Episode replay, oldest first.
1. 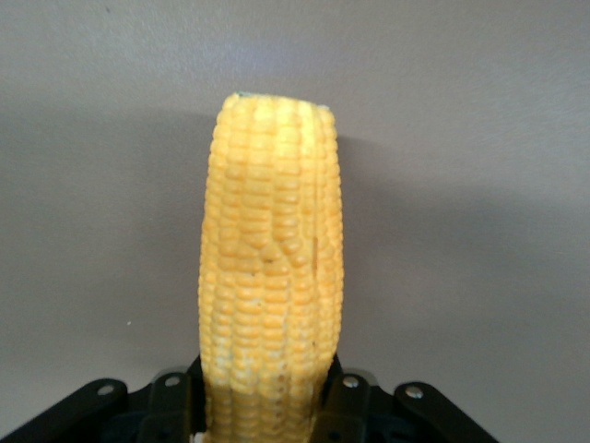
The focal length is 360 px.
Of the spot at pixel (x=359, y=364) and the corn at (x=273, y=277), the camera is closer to the corn at (x=273, y=277).
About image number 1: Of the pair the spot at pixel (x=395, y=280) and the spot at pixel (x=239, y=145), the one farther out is the spot at pixel (x=395, y=280).
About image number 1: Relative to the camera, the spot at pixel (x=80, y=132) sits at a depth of 15.8 centimetres.
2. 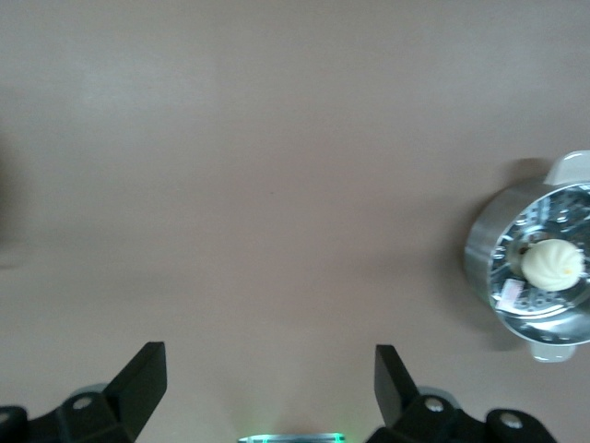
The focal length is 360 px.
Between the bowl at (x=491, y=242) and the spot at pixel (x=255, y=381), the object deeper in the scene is the spot at pixel (x=255, y=381).
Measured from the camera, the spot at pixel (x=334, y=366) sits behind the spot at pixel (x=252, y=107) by 10.7 centimetres.
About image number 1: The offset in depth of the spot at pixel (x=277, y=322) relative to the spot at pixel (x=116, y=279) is -6.5 centimetres.
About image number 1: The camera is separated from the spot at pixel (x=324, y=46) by 14.6 centimetres.
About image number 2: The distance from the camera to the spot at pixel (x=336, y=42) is 47.7 centimetres.
